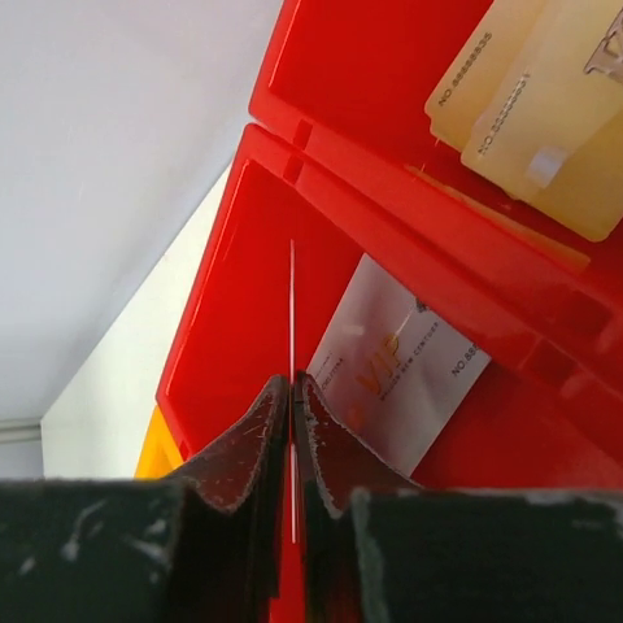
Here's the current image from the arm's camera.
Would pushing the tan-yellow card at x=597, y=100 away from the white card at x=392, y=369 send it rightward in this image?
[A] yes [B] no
[A] yes
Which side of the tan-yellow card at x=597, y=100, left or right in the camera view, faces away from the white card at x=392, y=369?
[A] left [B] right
[B] right
